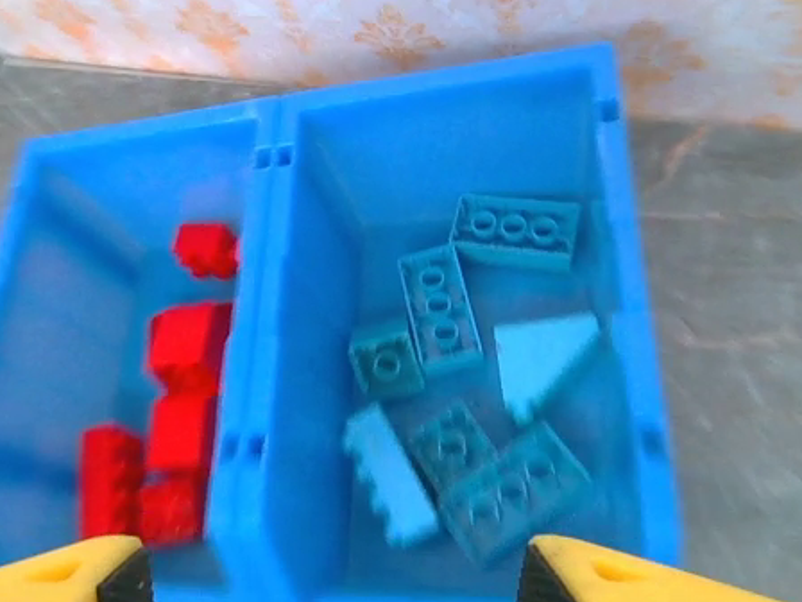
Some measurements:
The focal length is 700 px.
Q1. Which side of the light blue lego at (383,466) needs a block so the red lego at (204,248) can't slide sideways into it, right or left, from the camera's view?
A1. Left

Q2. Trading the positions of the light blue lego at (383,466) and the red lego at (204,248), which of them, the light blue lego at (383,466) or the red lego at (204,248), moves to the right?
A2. The red lego

